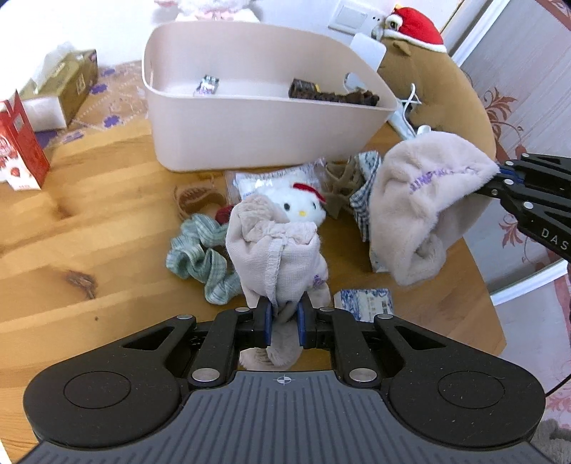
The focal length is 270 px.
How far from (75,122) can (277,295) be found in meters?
0.386

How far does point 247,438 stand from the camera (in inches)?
1.57

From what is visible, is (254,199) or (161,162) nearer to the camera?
(254,199)

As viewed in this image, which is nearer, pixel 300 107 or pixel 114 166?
pixel 300 107

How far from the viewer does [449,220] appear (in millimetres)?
177

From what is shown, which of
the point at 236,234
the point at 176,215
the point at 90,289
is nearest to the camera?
the point at 236,234

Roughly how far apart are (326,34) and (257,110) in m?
0.458

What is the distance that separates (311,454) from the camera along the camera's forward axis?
1.42 inches

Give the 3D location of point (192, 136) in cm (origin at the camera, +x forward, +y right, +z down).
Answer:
(22.9, -8.6, -9.1)

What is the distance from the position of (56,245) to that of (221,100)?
22.6 cm

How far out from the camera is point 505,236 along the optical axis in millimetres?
607

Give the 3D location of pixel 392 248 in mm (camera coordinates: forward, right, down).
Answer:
(180, 79, 12)

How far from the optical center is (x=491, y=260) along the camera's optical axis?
0.670 m

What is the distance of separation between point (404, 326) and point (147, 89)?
0.790ft

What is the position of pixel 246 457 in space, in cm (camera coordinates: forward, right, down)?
(3.5, -0.7, 4.1)

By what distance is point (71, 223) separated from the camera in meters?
0.221

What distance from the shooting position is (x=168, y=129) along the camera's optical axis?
0.705ft

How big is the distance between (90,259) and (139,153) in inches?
5.67

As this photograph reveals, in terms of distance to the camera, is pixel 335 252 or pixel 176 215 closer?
pixel 176 215

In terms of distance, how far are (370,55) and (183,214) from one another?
439 millimetres

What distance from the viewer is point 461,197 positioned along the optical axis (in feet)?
0.487

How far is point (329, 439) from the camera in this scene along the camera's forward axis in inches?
1.56

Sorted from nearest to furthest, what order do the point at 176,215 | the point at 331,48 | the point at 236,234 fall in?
the point at 236,234, the point at 176,215, the point at 331,48
